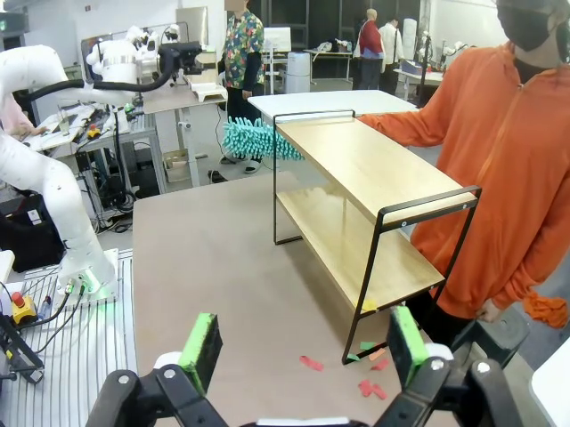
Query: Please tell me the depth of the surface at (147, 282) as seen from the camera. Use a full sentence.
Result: From where the picture was taken, the surface at (147, 282) is about 31.6 inches away.
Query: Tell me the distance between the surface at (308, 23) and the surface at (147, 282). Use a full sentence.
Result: The estimated distance from the surface at (147, 282) to the surface at (308, 23) is 210.5 inches.
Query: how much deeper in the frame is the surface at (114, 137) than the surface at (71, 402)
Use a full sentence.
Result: Compared with the surface at (71, 402), the surface at (114, 137) is farther from the lens by 55.9 inches.
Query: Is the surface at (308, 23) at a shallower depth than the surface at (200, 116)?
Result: No.
